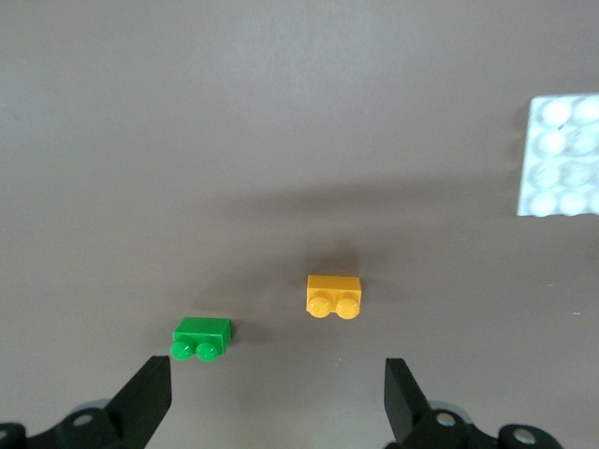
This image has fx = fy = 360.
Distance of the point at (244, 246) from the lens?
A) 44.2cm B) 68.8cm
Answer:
A) 44.2cm
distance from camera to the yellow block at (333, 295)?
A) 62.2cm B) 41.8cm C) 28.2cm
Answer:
B) 41.8cm
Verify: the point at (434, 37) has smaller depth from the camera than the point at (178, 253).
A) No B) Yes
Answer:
B) Yes
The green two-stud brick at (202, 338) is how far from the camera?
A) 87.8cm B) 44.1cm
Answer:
B) 44.1cm
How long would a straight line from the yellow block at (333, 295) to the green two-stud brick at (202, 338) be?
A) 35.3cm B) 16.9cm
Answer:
B) 16.9cm
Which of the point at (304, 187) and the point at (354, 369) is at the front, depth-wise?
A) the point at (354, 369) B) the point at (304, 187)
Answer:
B) the point at (304, 187)
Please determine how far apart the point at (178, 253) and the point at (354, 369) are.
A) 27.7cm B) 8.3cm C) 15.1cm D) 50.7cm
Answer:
A) 27.7cm
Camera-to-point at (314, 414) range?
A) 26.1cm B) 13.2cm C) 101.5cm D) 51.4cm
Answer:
D) 51.4cm
